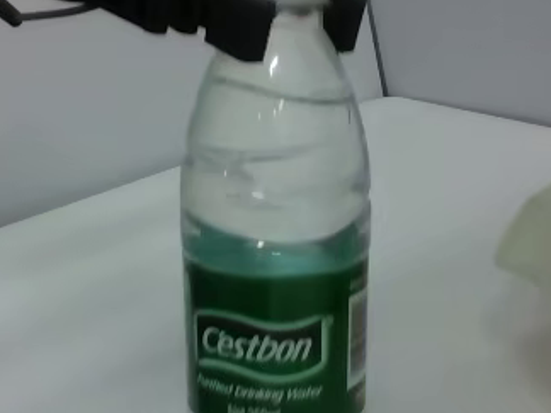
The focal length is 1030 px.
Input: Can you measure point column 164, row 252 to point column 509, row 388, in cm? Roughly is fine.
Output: 32
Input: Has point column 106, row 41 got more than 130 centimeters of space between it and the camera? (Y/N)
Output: N.
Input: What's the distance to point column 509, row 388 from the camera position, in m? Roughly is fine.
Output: 0.44
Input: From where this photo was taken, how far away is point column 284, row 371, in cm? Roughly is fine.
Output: 33
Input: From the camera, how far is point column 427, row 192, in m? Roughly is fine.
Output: 0.70
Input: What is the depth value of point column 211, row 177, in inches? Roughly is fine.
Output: 13
